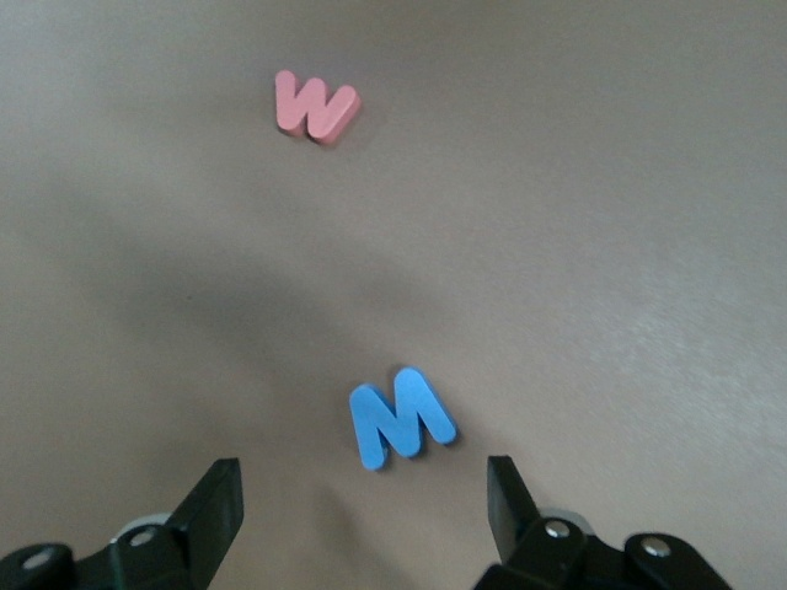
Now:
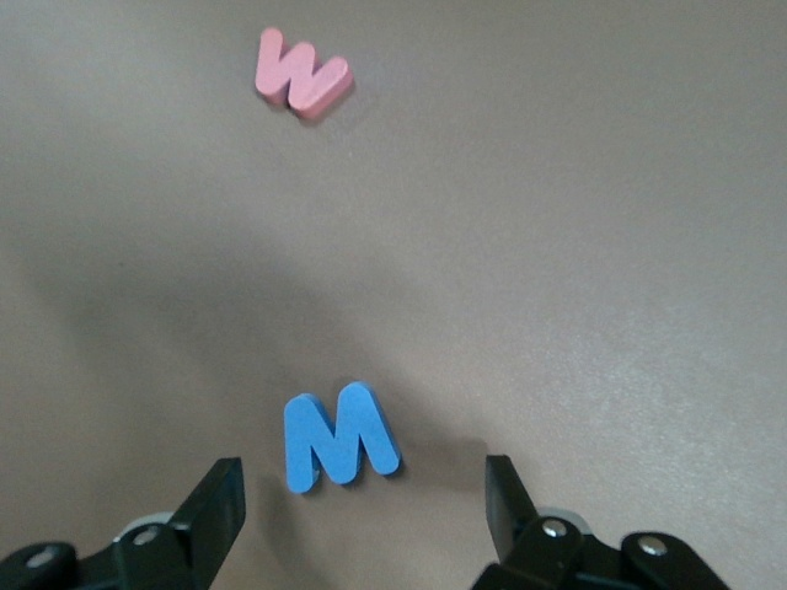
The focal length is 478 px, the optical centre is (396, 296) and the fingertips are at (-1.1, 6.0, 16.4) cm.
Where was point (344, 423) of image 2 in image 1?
[402, 404]
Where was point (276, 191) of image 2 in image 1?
[309, 212]
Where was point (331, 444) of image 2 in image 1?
[394, 423]
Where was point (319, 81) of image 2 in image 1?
[332, 110]
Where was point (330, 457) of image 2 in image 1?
[395, 435]
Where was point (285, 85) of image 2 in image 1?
[303, 118]
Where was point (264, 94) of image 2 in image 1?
[286, 129]
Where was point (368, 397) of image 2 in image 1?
[420, 379]
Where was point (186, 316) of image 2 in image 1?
[251, 331]
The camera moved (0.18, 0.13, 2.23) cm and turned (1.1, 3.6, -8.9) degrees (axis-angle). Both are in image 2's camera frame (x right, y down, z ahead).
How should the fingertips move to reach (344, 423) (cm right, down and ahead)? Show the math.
In image 1: (402, 404)
Lens distortion: small
Without the rotation = (402, 404) rotated by (-1.1, -3.6, 8.9) degrees = (354, 411)
Shift in y = 411 − 423 = -12 px
Pixels from centre = 411 − 296 = 115 px
Depth = (focal length × move down − pixels from centre × move ahead) / shift = (478 × 0.13 − 115 × 2.23) / (-12) = (62.14 − 256.45) / (-12) = -194.31 / (-12) = 16.2 cm
Right of the camera = (x − centre x) × depth / focal length = (344 − 396) × 16.2 / 478 = -1.8 cm
Down from the camera = (y − centre y) × depth / focal length = (423 − 296) × 16.2 / 478 = 4.3 cm
Offset = (right, down, depth) − fingertips = (-1.8, 4.3, 16.2) − (-1.1, 6.0, 16.4) = (-0.7, -1.7, -0.2) cm
Would closing now pinch that exact spot? maybe
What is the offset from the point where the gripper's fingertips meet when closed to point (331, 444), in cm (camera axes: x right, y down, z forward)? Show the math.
In image 1: (394, 423)
Lens distortion: small
Without the rotation = (394, 423) rotated by (-1.1, -3.6, 8.9) degrees = (343, 429)
Shift in y = 429 − 444 = -15 px
Pixels from centre = 429 − 296 = 133 px
Depth = (focal length × move down − pixels from centre × move ahead) / shift = (478 × 0.13 − 133 × 2.23) / (-15) = (62.14 − 296.59) / (-15) = -234.45 / (-15) = 15.6 cm
Right of the camera = (x − centre x) × depth / focal length = (331 − 396) × 15.6 / 478 = -2.1 cm
Down from the camera = (y − centre y) × depth / focal length = (444 − 296) × 15.6 / 478 = 4.8 cm
Offset = (right, down, depth) − fingertips = (-2.1, 4.8, 15.6) − (-1.1, 6.0, 16.4) = (-1.0, -1.2, -0.8) cm
Would closing now pinch that exact spot? maybe
